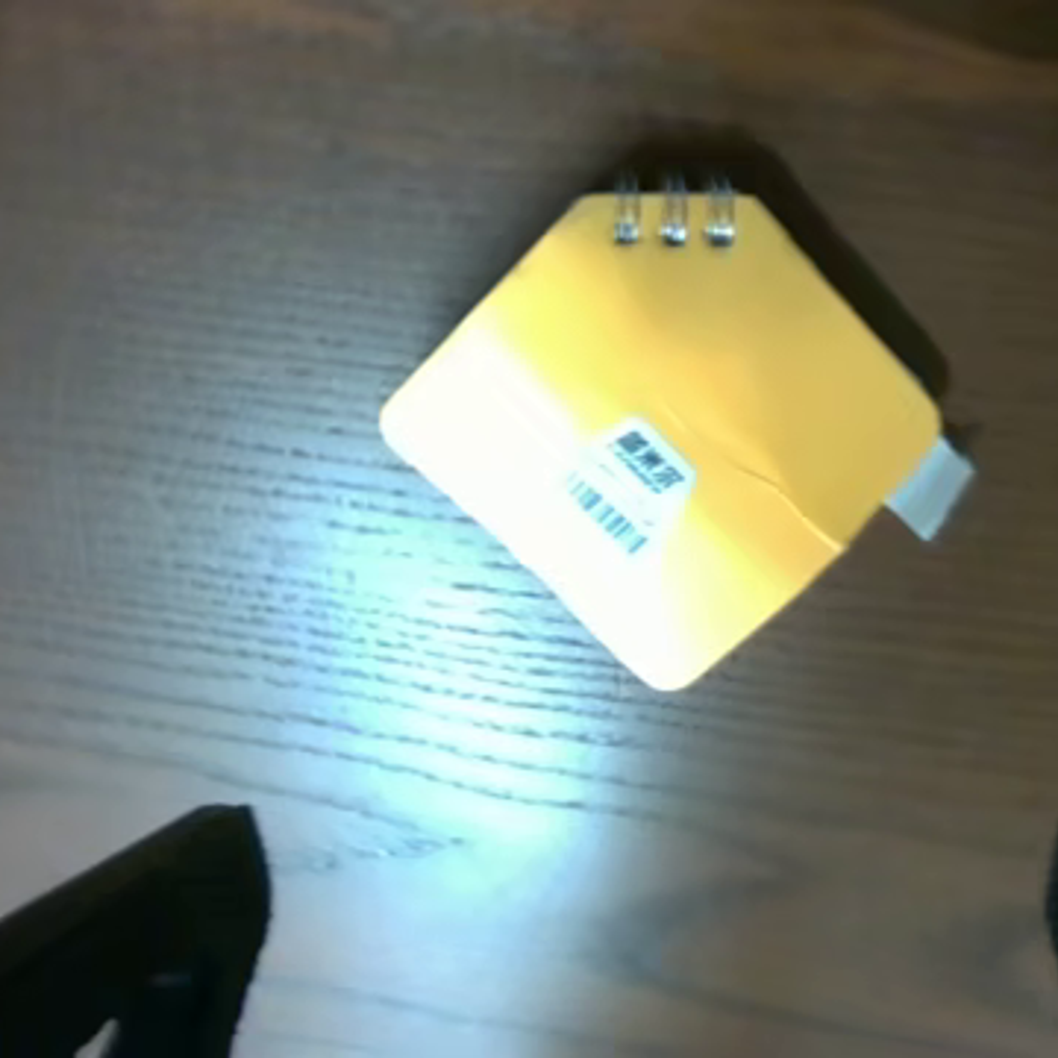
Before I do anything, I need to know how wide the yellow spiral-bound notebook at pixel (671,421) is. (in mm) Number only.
79

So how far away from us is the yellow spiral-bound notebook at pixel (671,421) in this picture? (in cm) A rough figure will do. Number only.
17

